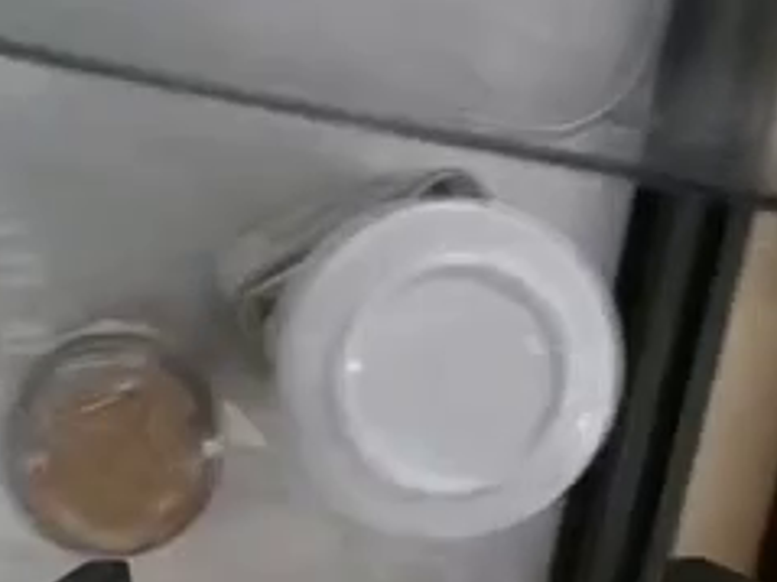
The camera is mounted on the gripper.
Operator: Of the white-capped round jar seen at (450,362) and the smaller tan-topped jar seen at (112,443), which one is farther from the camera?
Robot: the smaller tan-topped jar
